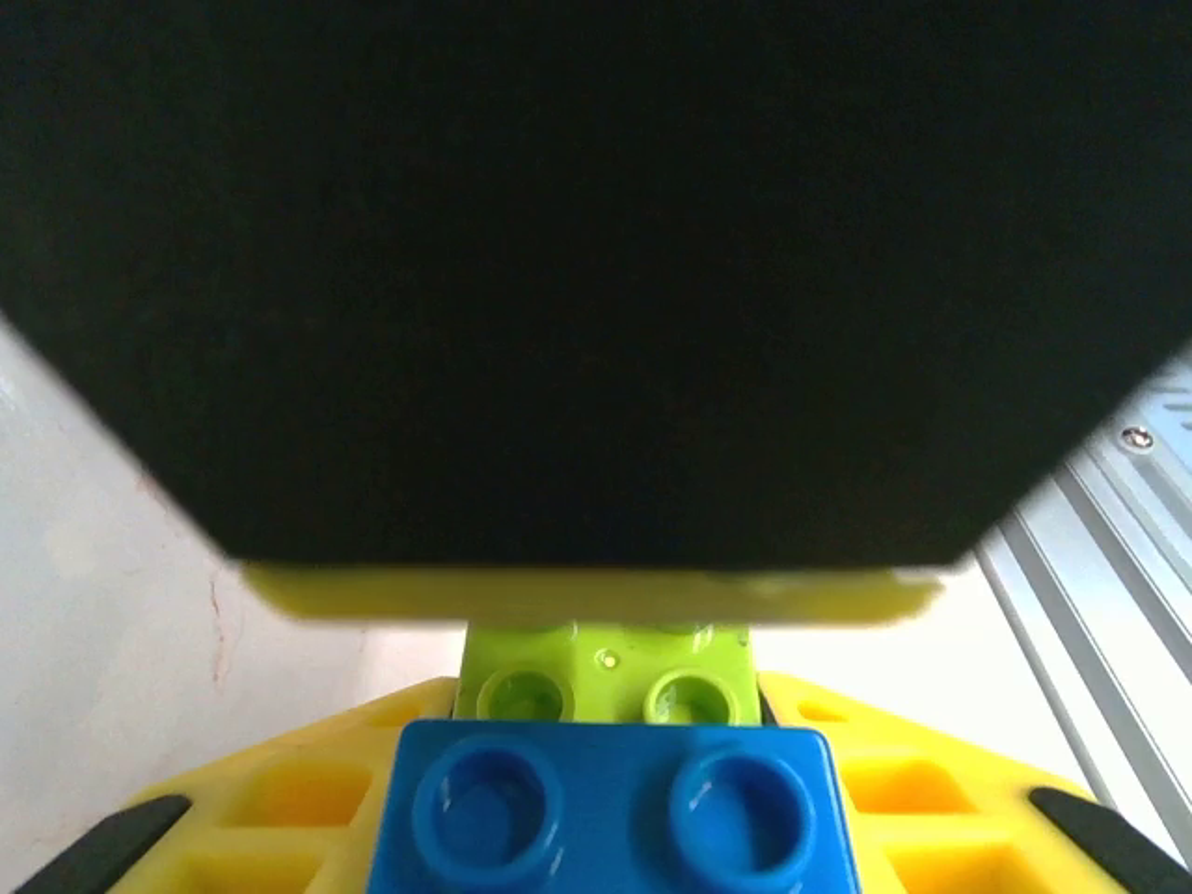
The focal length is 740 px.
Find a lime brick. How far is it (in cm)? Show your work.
Pixel: (606, 675)
Edges: (461, 672), (755, 675)
Size in the image = sqrt((755 - 461)^2 + (675 - 672)^2) = 294 px
Physical size ≈ 3.0 cm
Distance = focal length * physical size / size in the image = 740 * 3.0 / 294 = 7.6 cm
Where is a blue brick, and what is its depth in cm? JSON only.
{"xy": [615, 812], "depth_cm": 5.1}
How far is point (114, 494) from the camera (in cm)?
22.9
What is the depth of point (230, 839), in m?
0.057
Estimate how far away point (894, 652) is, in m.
0.200
